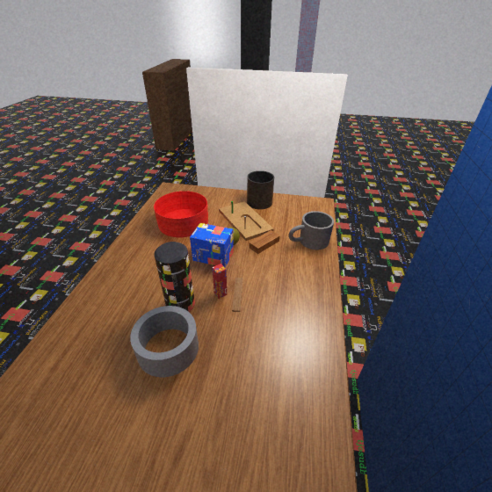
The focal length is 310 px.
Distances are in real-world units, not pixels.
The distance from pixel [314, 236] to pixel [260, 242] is 12 cm.
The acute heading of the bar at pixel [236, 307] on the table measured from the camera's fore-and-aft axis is 3 deg.
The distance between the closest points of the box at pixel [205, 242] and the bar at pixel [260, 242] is 4 cm.
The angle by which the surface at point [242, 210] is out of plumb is 88 deg.
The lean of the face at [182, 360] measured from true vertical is 0 deg.
